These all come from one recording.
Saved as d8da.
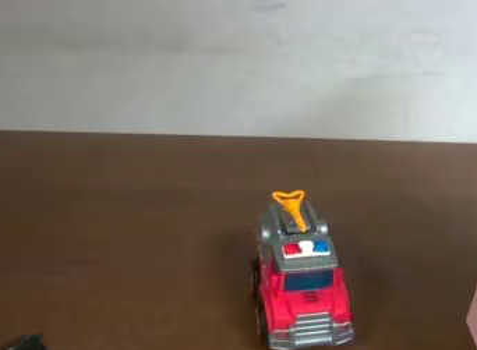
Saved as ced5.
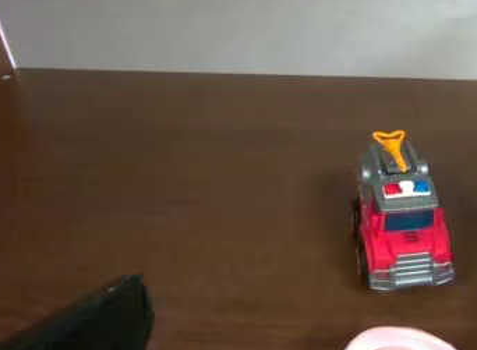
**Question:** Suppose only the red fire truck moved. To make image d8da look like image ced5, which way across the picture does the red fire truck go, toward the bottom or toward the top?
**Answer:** toward the top

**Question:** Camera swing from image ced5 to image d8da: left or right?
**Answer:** right

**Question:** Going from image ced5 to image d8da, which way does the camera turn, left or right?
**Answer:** right

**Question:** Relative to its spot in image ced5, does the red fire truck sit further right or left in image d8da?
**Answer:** left

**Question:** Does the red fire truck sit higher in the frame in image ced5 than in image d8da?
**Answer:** yes

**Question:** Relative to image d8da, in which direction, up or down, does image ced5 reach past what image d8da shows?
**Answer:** down

